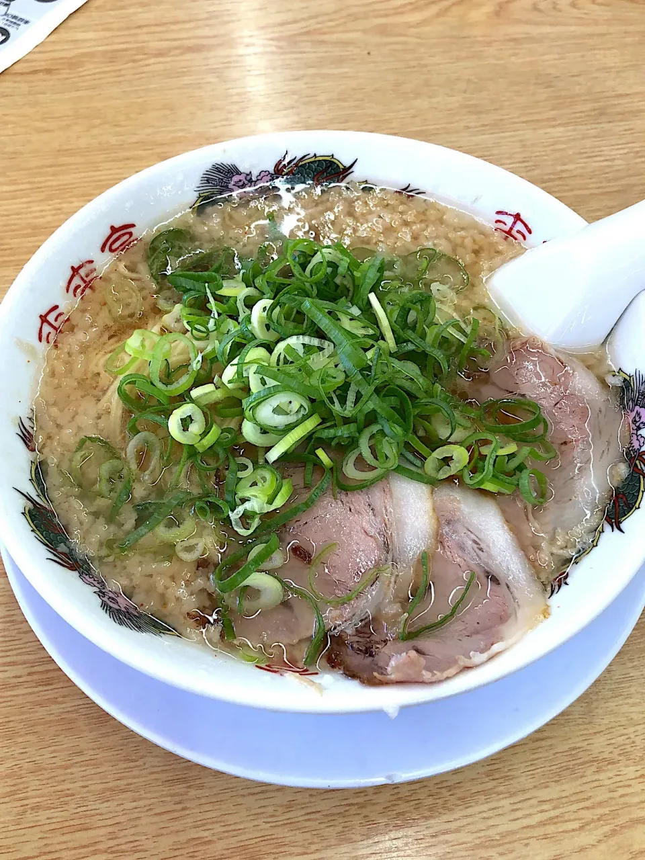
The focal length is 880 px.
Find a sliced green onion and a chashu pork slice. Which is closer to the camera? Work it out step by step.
Sliced green onion: at (420, 596), depth ≈ 25.5 cm
Chashu pork slice: at (573, 445), depth ≈ 28.2 cm
Depths: 25.5 < 28.2
Closer: sliced green onion
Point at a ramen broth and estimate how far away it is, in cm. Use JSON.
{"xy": [374, 428], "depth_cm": 25.9}
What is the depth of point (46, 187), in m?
0.362
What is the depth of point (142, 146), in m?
0.380
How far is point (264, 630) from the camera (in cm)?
25.5
